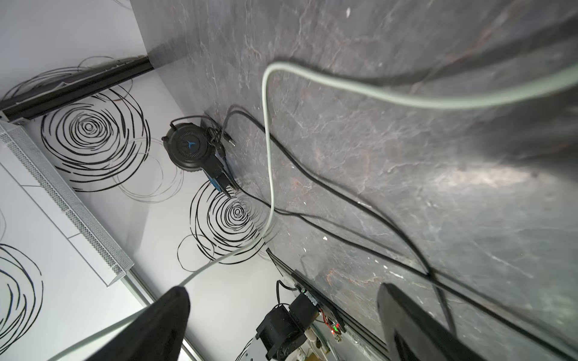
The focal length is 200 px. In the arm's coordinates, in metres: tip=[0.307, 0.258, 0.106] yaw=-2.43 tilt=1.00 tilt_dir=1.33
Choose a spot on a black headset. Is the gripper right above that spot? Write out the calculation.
Black headset: at (187, 146)
Where the gripper would land: (397, 182)
Error right in the picture ≈ -0.360 m
Error up in the picture ≈ -0.226 m (measured in the arm's xy plane; from this camera angle, the point appears above the landing spot)
Picture right, in the arm's axes = (cos(yaw), sin(yaw)) = (cos(-2.43), sin(-2.43)) = (-0.757, -0.653)
Picture up, in the arm's axes = (-sin(yaw), cos(yaw)) = (0.653, -0.757)
Move = error right · picture right + error up · picture up = -0.360 · (-0.757, -0.653) + (-0.226) · (0.653, -0.757) = (0.125, 0.406) m
Target = tip + move = (0.307, 0.258) + (0.125, 0.406) = (0.432, 0.664) m
Distance to move = √(0.125² + 0.406²) = 0.425 m
Lined up (within 0.02 m)? 0.425 ≥ 0.02, so no
